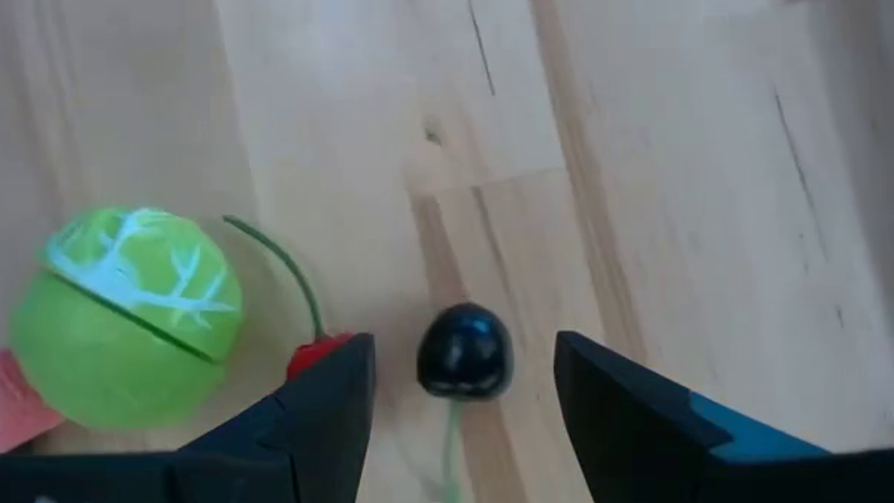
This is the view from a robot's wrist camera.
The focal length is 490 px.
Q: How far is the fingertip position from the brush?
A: No brush in view, so I can't say.
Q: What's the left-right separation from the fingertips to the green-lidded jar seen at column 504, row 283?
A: I'd need a view that shows the green-lidded jar, and this one doesn't.
